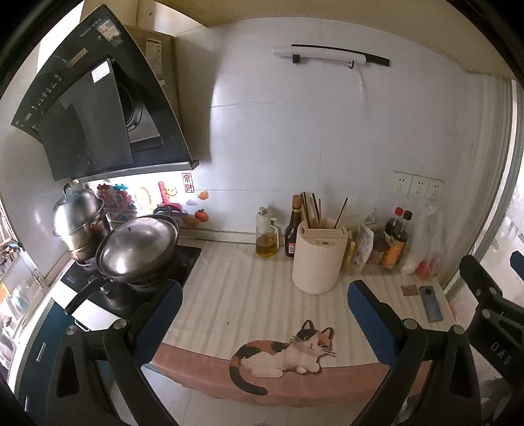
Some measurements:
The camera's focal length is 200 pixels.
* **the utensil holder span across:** 0.134 m
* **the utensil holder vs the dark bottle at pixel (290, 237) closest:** the utensil holder
